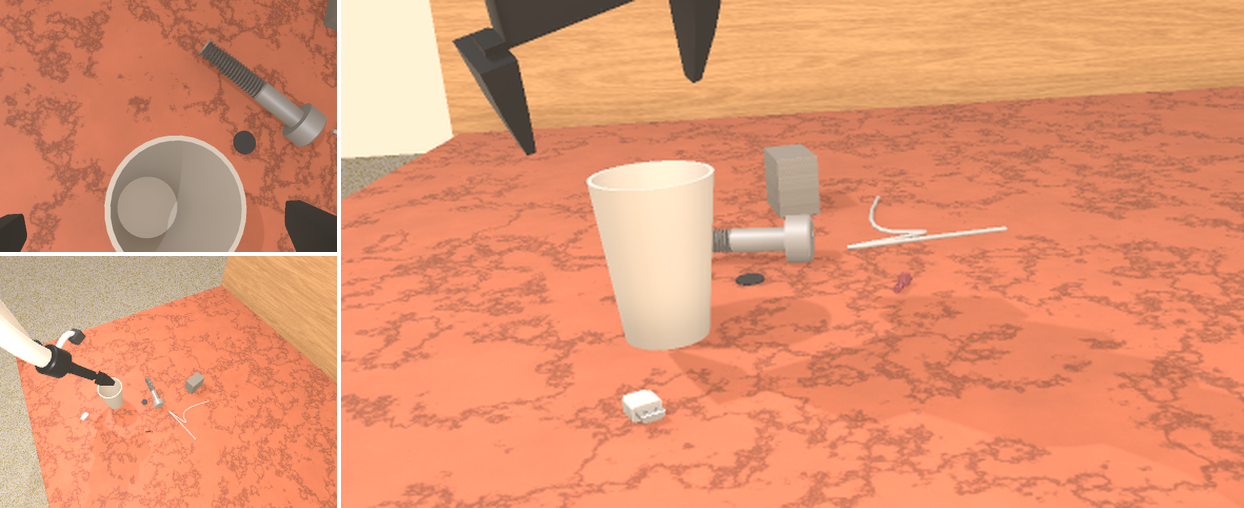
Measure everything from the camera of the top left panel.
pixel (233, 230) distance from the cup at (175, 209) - 0.100 metres
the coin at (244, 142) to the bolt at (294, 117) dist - 0.050 metres
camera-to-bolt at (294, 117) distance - 0.313 metres
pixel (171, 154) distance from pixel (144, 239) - 0.091 metres
